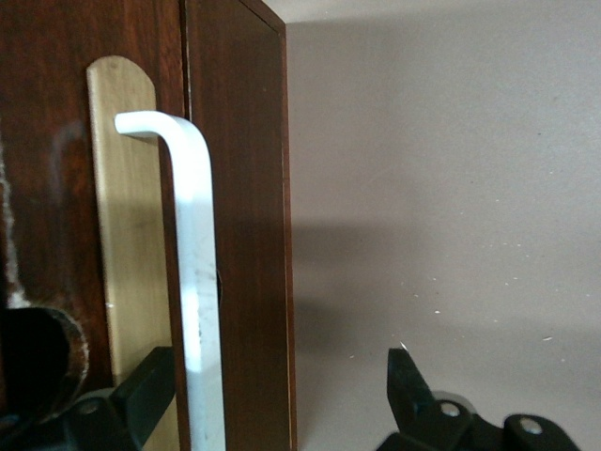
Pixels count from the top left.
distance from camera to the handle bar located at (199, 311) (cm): 13
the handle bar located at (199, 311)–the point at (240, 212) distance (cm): 9
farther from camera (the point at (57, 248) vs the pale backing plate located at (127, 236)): pale backing plate located at (127, 236)
